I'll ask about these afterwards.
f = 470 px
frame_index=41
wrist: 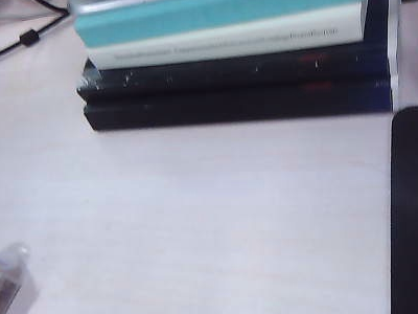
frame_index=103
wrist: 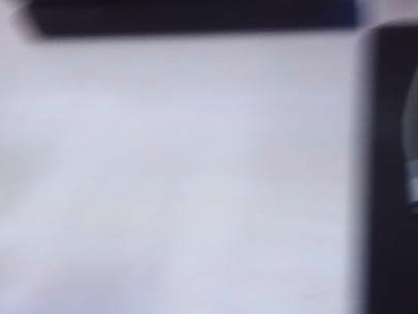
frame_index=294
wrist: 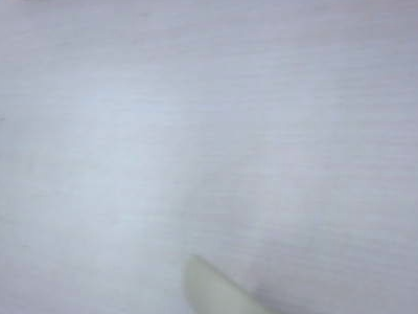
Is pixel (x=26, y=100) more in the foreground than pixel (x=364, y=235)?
no
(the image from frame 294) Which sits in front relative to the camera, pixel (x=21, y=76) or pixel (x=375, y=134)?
Between pixel (x=21, y=76) and pixel (x=375, y=134), the lens is nearest to pixel (x=375, y=134).
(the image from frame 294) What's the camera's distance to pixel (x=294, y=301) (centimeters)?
Pixel (x=294, y=301) sits 15.6 centimetres from the camera.
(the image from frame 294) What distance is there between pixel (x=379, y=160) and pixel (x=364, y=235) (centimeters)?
Straight-line distance, pixel (x=379, y=160) to pixel (x=364, y=235): 2.7 centimetres.
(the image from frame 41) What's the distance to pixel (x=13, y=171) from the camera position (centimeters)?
From where the picture was taken, pixel (x=13, y=171) is about 50.4 centimetres away.
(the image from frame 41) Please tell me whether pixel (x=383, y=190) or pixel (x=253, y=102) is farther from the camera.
Looking at pixel (x=383, y=190) and pixel (x=253, y=102), the one further back is pixel (x=253, y=102).
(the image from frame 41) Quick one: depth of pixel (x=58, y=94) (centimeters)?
The distance between the lens and pixel (x=58, y=94) is 56.3 centimetres.
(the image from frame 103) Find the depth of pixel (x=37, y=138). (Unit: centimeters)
The scene depth at pixel (x=37, y=138) is 38.8 centimetres.
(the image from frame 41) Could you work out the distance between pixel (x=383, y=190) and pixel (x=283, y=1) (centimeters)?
As the crow flies, pixel (x=383, y=190) to pixel (x=283, y=1) is 16.7 centimetres.
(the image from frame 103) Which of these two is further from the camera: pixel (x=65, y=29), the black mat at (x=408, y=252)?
Seen from the camera, of pixel (x=65, y=29) and the black mat at (x=408, y=252) the further one is pixel (x=65, y=29).
